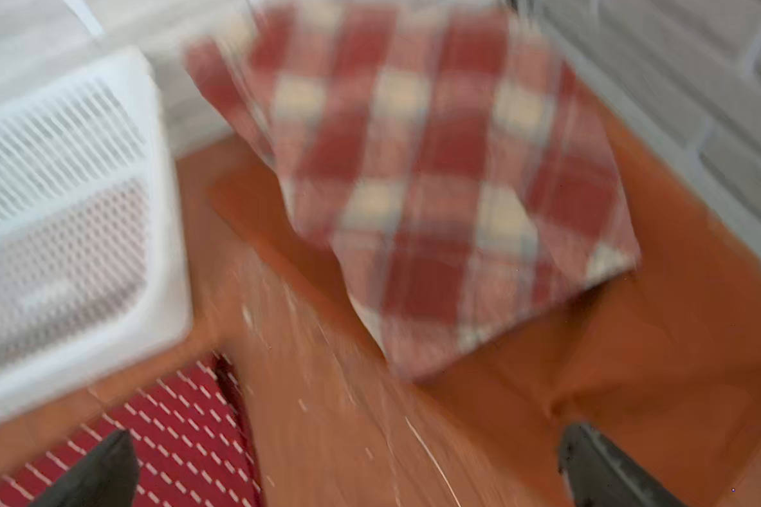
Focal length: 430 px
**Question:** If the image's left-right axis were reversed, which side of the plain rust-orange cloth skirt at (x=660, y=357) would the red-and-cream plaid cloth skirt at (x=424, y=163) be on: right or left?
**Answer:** right

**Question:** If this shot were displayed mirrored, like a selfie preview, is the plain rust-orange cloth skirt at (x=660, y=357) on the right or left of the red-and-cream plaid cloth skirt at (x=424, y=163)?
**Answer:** left

